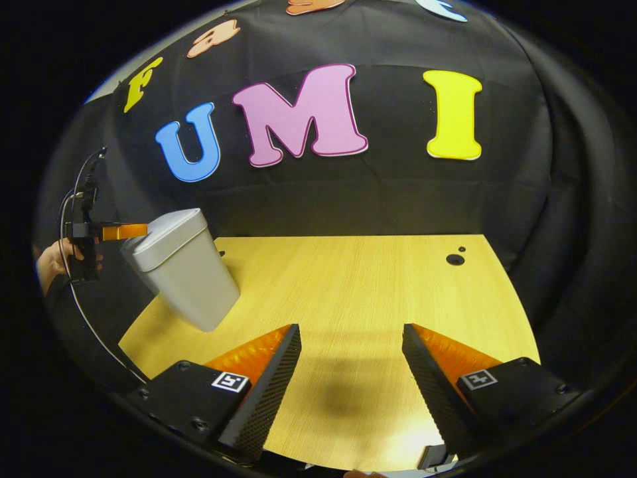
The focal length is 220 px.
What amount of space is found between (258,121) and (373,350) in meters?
0.70

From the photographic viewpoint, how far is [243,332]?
17.77 inches

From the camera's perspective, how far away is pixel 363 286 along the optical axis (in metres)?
0.52

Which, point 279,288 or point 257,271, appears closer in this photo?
point 279,288

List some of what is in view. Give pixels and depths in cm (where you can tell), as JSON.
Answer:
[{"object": "white garbage bin", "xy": [186, 275], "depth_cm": 40.6}, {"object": "wooden desktop", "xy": [353, 292], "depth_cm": 50.8}, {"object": "cable", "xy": [73, 292]}]

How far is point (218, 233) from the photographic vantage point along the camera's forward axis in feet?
2.79

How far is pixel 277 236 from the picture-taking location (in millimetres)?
824

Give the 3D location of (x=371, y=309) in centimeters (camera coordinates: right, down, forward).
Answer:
(11.9, 18.3, 44.8)

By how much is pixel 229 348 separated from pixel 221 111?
0.75m

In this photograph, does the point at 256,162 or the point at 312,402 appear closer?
the point at 312,402

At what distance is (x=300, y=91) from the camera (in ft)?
1.40

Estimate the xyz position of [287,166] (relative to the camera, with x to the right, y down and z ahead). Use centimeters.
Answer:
(-9.5, -24.3, 59.1)

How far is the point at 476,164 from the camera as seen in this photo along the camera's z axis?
434 millimetres

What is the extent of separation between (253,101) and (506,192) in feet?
2.68

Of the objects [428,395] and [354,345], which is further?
[354,345]

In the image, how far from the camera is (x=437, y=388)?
62 mm

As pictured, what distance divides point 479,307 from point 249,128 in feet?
2.67

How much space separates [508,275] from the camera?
1.965ft
